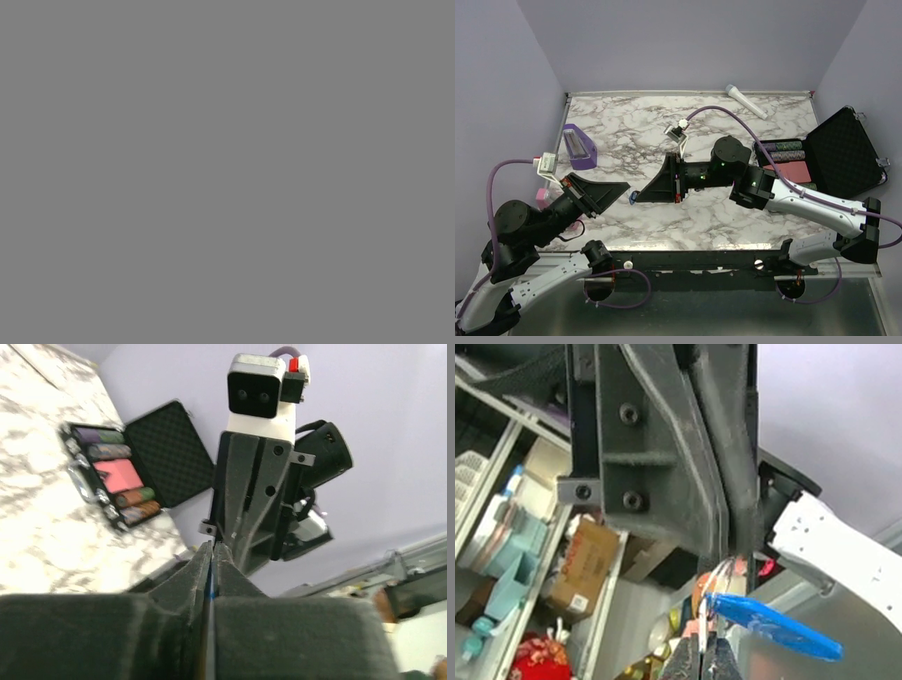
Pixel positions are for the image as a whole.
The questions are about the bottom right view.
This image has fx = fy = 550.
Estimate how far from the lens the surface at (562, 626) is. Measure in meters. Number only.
2.184
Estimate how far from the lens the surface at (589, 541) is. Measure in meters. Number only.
2.450
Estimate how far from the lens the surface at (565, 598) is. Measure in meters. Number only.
2.222
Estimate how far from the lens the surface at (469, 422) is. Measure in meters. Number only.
2.686
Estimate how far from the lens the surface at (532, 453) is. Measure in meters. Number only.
2.575
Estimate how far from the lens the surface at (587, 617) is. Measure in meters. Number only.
2.279
